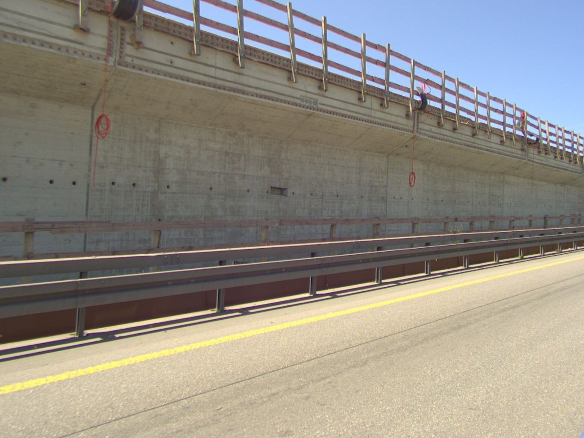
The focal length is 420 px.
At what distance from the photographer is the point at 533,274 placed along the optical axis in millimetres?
10263

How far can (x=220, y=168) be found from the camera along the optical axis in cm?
1017

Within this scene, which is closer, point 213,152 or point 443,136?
point 213,152

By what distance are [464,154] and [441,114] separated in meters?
3.11

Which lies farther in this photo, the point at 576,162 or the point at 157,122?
the point at 576,162

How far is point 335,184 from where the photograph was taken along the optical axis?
13.0 m

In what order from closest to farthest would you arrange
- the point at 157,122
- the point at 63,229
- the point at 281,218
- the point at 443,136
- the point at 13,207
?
the point at 63,229 < the point at 13,207 < the point at 157,122 < the point at 281,218 < the point at 443,136

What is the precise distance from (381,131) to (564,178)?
66.3 ft

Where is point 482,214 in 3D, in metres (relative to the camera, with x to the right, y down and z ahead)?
(8.67, -0.21, 19.85)

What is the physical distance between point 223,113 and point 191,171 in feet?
4.86

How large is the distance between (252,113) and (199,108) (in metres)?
1.37

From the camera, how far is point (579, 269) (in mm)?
11074

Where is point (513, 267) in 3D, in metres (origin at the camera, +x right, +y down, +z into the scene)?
(5.90, 1.23, 11.70)

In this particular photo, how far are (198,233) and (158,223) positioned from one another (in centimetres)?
235

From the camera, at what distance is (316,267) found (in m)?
7.30

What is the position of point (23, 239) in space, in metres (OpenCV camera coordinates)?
(-4.79, 0.36, 7.36)

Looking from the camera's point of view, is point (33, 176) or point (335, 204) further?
point (335, 204)

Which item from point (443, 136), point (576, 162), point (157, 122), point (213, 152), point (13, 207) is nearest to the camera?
point (13, 207)

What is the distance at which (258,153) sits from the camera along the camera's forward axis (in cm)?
1095

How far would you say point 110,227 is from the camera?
6914 mm

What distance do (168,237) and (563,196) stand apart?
2752 cm

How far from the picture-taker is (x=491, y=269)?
11.1 meters

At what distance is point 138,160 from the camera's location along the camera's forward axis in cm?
874
